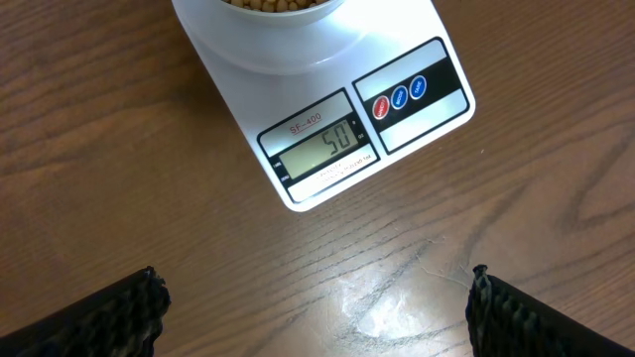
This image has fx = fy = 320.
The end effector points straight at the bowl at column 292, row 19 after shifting 0.015 metres to the left and 0.074 metres up.
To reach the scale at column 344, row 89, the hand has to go right.
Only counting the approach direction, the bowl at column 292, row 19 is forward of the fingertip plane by 0.122 metres.
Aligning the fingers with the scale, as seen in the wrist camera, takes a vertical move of 0.032 metres up.
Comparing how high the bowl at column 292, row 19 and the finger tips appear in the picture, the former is higher.
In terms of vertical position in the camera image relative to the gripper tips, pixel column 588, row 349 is further down.
